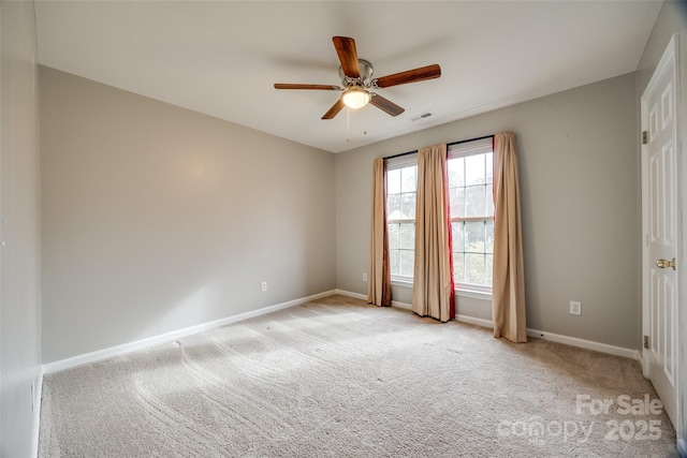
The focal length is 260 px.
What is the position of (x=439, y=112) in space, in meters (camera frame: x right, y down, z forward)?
(1.12, -1.37, 3.10)

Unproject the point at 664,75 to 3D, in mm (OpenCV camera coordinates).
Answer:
(2006, -958, 1650)

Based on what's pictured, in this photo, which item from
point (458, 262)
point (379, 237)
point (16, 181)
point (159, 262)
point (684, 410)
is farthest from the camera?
point (379, 237)

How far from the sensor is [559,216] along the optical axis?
2631 mm

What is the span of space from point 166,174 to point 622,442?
4.02 m

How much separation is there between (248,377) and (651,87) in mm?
3652

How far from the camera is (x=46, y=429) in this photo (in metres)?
1.55

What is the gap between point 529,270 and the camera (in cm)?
279

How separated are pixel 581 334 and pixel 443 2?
305cm

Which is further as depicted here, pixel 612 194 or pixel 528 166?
pixel 528 166

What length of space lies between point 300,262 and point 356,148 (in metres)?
2.07

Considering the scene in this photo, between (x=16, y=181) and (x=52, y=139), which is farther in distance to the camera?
(x=52, y=139)

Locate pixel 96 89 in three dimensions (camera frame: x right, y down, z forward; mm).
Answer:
(-2223, -1254, 2377)

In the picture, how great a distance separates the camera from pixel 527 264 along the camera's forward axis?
2.80 metres

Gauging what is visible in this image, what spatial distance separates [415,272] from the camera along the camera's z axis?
3.57 m

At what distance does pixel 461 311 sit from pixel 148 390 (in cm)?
318

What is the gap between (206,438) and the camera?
1.50 meters

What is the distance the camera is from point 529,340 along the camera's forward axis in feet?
8.83

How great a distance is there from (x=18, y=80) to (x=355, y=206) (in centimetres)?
366

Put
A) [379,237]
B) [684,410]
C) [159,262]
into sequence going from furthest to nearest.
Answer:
1. [379,237]
2. [159,262]
3. [684,410]

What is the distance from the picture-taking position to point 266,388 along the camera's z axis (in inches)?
76.5

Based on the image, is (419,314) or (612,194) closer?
(612,194)

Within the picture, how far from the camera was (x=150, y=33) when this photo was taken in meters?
1.85
